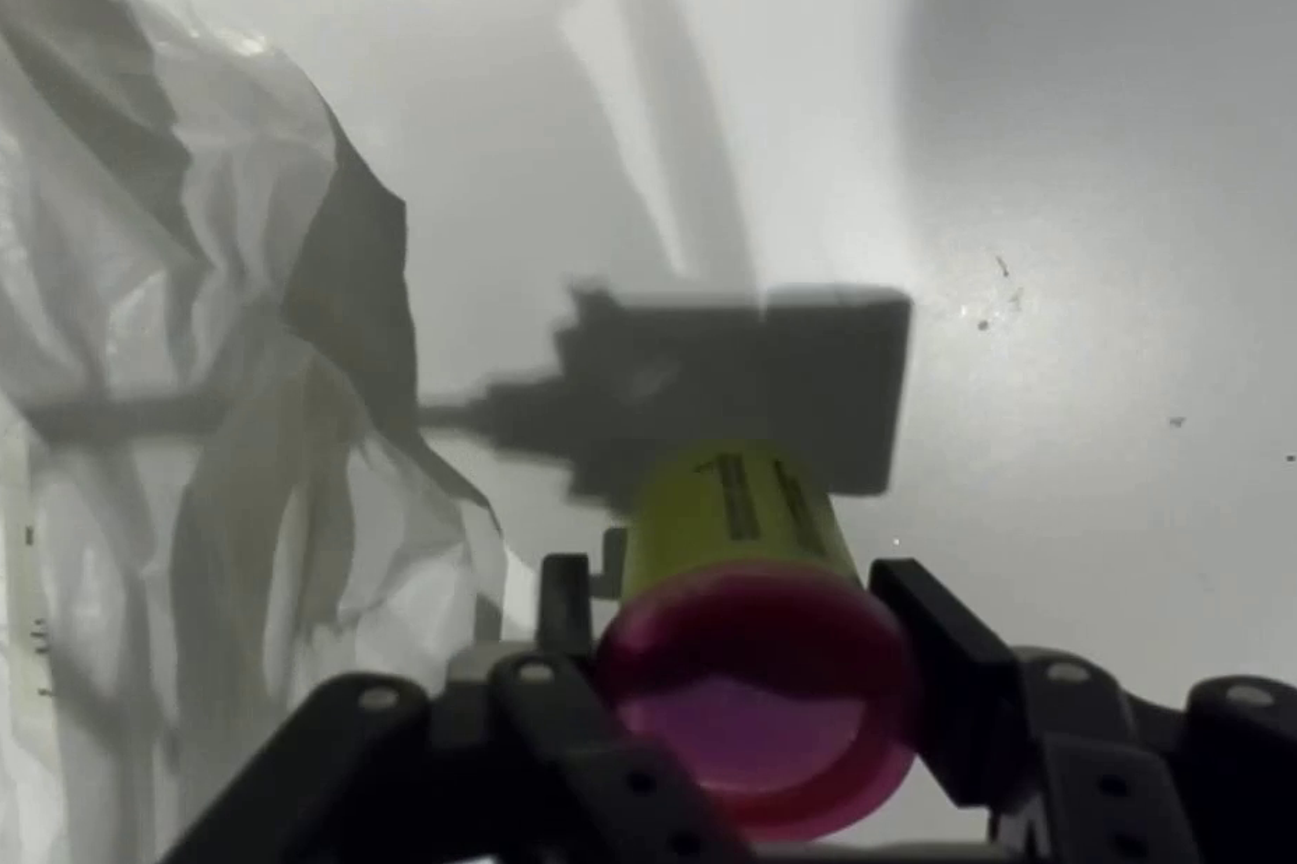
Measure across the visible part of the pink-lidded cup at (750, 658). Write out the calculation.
Real size ≈ 6.4 cm
Opposite edges: (651, 481), (845, 828)
Size in the image = √((845 − 651)² + (828 − 481)²) = 398 px
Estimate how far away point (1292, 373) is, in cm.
19.2
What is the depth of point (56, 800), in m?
0.25
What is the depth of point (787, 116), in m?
0.18
